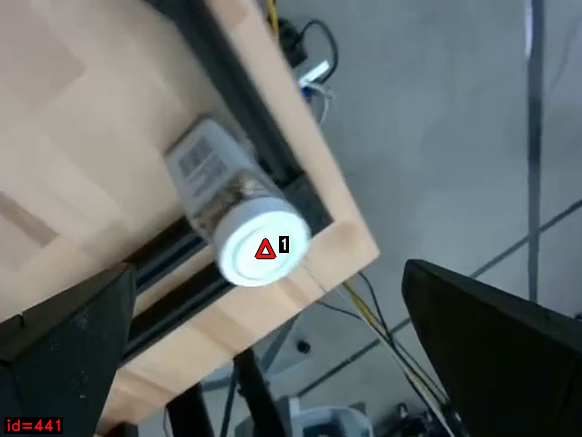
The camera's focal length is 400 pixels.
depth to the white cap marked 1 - 19 cm
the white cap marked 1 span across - 4 cm
